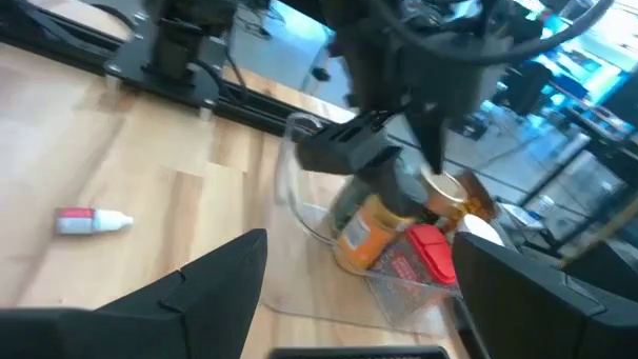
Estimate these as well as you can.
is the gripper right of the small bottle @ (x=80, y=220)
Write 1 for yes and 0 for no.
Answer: 1
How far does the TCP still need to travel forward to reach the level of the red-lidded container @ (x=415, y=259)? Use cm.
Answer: Looking down the gripper's axis, the fingertips are behind the red-lidded container @ (x=415, y=259) by 17.8 cm.
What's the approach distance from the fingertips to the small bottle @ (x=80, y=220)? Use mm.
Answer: Projected onto the approach axis, the distance from the fingertips to the small bottle @ (x=80, y=220) comes to 128 mm.
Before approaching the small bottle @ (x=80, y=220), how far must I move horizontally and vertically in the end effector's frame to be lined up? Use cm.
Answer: The alignment correction needed for the small bottle @ (x=80, y=220) in the gripper's own frame is 19.8 cm left and 5.7 cm down.
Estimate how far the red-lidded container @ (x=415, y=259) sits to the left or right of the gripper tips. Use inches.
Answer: For the fingers to line up with the red-lidded container @ (x=415, y=259), the hand should shift 2.6 in right.
